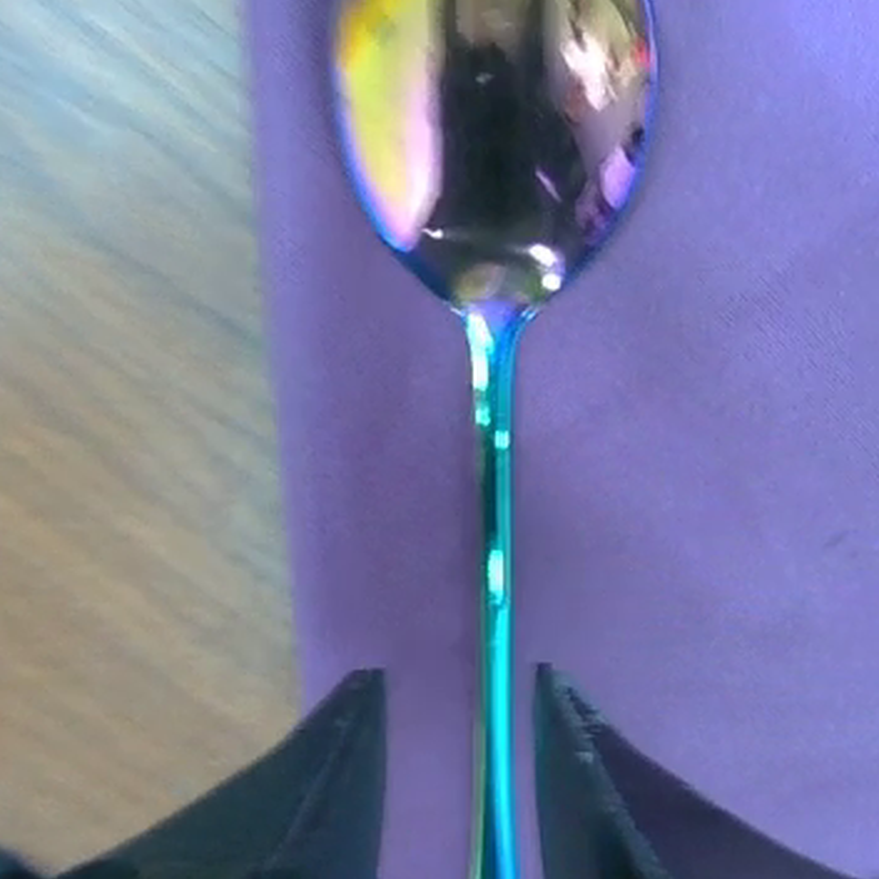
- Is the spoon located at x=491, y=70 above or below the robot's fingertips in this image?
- Above
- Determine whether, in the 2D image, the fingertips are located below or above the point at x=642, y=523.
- Below
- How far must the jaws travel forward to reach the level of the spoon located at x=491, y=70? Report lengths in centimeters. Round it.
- About 4cm
